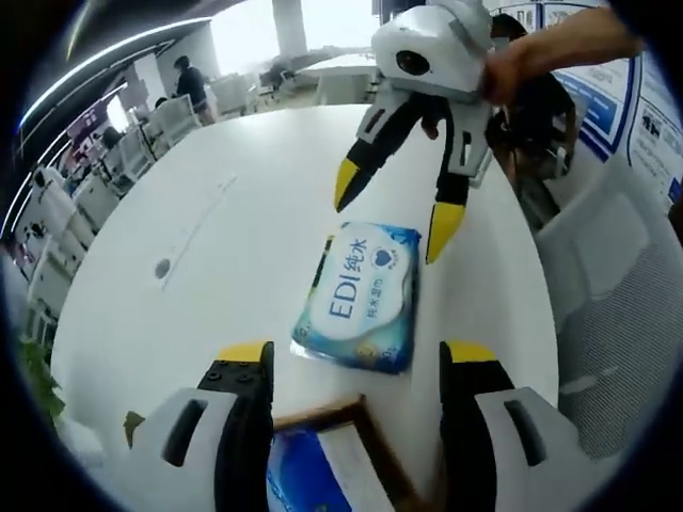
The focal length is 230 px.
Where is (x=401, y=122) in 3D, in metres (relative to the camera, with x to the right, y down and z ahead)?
(0.043, -0.107, 0.169)

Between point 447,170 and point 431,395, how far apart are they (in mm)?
200

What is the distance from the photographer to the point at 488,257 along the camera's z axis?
265 mm

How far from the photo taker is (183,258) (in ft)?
0.979

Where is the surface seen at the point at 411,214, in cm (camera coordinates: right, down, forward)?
(8.7, -4.8, 31.8)

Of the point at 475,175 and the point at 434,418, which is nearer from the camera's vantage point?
the point at 475,175

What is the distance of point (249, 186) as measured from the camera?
0.397 meters

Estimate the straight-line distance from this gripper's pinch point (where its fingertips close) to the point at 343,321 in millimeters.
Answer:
44

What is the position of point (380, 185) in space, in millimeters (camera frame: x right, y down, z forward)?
(48, -104, 364)

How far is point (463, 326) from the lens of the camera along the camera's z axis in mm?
215

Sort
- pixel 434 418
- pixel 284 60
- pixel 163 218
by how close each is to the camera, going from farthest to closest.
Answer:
pixel 284 60 > pixel 163 218 > pixel 434 418

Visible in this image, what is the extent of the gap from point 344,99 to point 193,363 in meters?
2.279

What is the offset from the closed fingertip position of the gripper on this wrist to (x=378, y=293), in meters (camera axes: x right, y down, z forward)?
(0.024, -0.014, 0.052)

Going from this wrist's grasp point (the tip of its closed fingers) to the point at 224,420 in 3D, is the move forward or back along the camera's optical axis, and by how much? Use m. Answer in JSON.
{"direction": "back", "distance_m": 0.080}

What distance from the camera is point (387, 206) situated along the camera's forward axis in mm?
331

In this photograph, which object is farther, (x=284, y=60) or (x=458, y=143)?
(x=284, y=60)

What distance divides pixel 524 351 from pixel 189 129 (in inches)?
125.74

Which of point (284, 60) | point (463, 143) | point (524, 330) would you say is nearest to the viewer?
point (463, 143)

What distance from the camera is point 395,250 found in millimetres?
198

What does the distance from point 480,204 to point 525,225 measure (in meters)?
0.090

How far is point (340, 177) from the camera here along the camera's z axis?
19.3cm

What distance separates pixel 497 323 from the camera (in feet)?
0.690

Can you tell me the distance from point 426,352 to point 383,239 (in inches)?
4.84

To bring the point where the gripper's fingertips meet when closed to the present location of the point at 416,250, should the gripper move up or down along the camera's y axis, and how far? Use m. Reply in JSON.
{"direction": "up", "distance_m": 0.048}

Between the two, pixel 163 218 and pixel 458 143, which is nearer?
pixel 458 143

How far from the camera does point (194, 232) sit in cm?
33.4

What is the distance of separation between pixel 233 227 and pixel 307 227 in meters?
0.130
